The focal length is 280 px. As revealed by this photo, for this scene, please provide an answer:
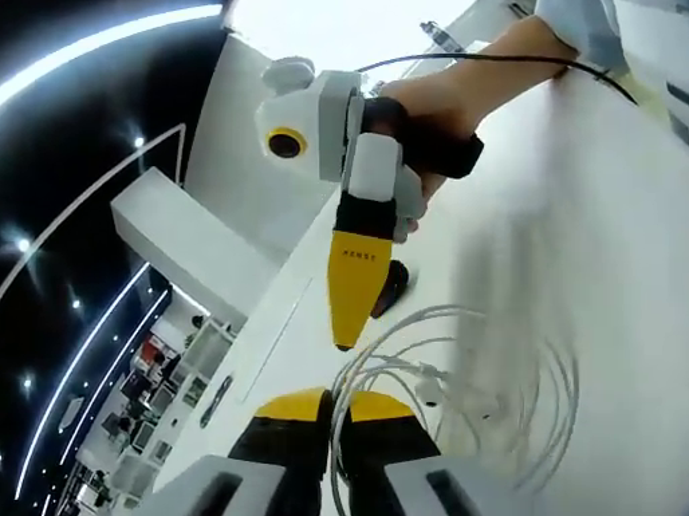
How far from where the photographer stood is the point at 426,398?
0.469ft

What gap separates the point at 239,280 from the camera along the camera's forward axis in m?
2.76

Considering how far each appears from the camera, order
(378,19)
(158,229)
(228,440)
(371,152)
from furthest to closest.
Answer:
1. (158,229)
2. (378,19)
3. (228,440)
4. (371,152)

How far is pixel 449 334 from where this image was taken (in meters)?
0.17

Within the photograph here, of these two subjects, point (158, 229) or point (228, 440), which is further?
point (158, 229)

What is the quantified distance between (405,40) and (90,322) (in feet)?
18.15

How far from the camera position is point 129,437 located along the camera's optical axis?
2.57 meters

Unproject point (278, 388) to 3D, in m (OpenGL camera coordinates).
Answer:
(-0.088, -0.178, -0.351)

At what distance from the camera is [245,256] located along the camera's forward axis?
9.483 feet

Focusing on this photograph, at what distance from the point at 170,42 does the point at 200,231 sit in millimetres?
1943

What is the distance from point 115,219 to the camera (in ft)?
7.75

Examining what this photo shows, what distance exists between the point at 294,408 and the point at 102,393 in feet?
21.73

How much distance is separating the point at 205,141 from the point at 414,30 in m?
2.53

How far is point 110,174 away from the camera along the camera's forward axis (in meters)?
1.95

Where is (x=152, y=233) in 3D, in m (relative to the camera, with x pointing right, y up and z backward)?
(-1.917, 0.244, -2.364)

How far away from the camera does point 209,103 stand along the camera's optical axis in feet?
8.04

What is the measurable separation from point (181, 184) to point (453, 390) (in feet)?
13.80

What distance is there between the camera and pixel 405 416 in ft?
0.26

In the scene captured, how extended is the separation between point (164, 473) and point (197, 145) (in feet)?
10.95

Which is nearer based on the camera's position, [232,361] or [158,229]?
[232,361]

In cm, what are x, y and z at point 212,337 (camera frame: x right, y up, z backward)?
(-103.4, -62.7, -200.6)

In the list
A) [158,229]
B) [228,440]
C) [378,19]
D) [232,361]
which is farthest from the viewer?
[158,229]

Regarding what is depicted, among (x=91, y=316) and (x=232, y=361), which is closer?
(x=232, y=361)
